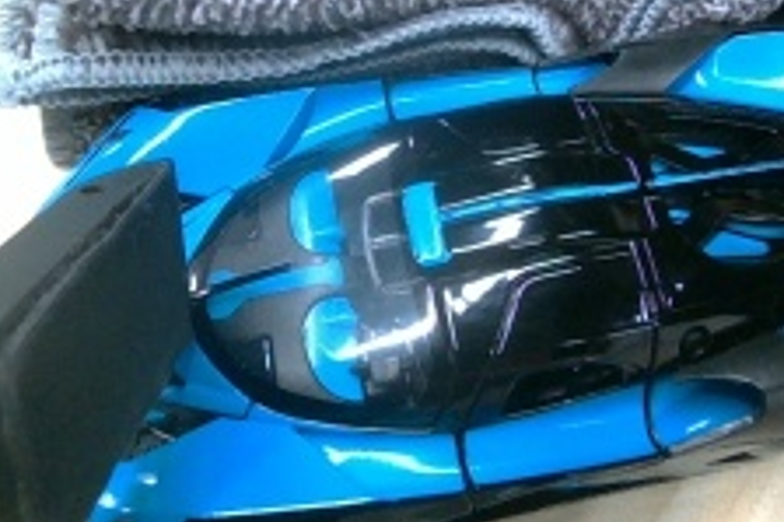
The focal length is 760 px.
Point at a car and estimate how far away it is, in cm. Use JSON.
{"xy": [498, 246], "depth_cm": 9.4}
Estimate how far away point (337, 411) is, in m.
0.093
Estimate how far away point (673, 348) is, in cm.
9.5
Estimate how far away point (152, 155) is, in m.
0.111
